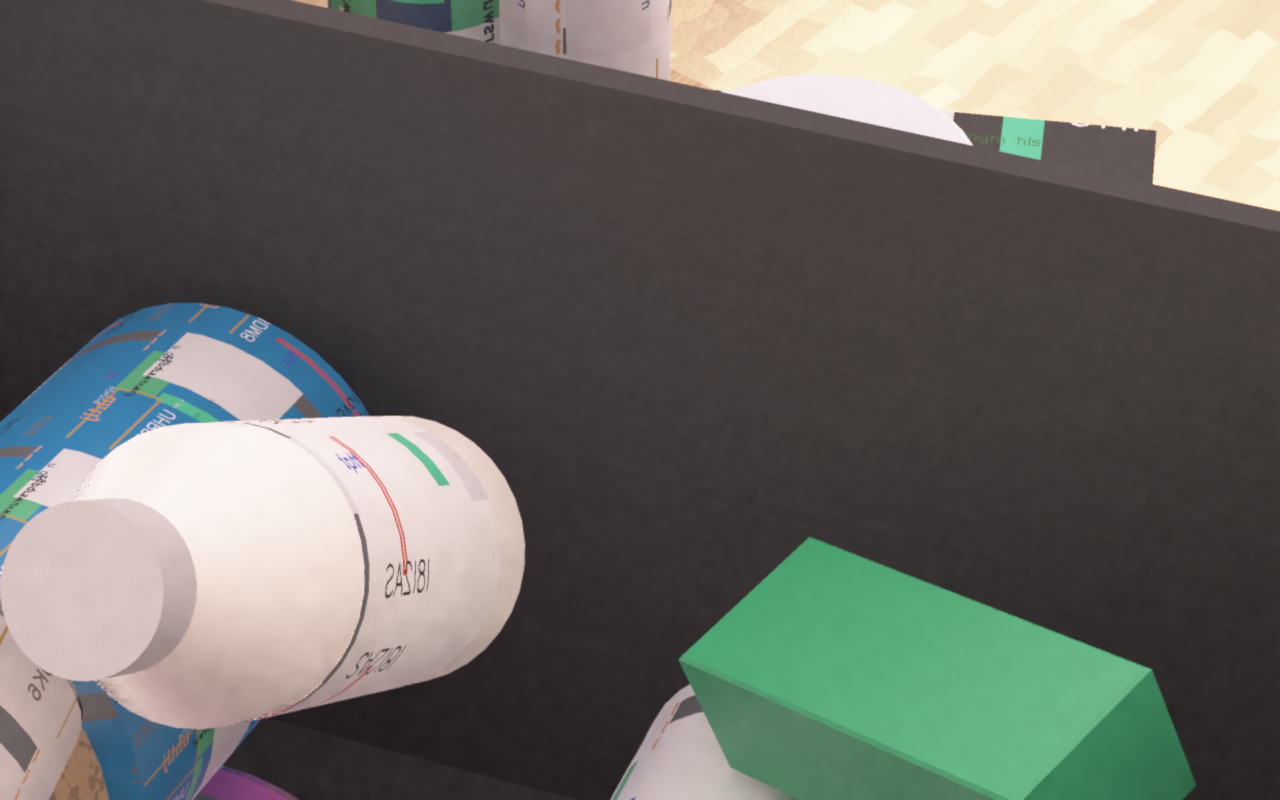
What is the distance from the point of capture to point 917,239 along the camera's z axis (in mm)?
742

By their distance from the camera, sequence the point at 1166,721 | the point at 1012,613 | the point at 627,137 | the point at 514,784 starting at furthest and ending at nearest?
the point at 514,784 → the point at 1012,613 → the point at 627,137 → the point at 1166,721

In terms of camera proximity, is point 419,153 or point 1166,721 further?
point 419,153

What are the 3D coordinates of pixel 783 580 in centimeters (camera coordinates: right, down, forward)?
(2.8, 3.6, 72.4)

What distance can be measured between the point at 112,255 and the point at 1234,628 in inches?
10.30

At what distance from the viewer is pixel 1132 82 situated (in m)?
2.131

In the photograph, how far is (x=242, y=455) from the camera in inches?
25.26

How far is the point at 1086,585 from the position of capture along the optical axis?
0.787 m

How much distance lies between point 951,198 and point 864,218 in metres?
0.020

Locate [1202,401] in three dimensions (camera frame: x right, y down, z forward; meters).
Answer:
(0.114, 0.000, 0.744)

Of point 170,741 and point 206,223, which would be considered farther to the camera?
point 206,223

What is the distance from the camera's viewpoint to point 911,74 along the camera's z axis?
213.6 cm

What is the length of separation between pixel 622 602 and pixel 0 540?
7.06 inches

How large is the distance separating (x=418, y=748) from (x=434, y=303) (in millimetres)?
145

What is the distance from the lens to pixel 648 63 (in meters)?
1.014

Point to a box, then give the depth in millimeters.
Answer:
(922, 695), 681 millimeters

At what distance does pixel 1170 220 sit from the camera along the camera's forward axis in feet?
2.352

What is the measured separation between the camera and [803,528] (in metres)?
0.805
